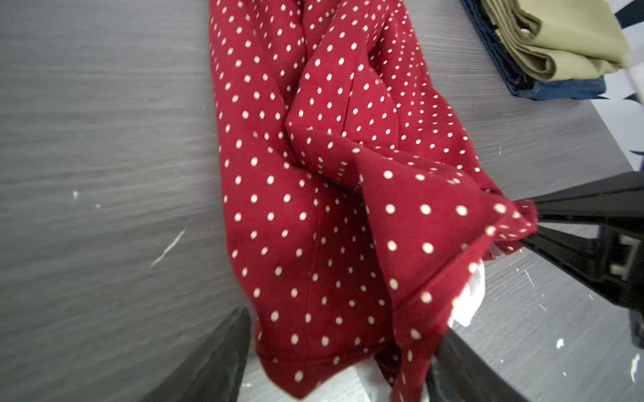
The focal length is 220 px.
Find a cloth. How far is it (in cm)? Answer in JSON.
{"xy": [334, 214], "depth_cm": 14.5}
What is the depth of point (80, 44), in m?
0.15
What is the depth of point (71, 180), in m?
0.13
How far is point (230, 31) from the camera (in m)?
0.17
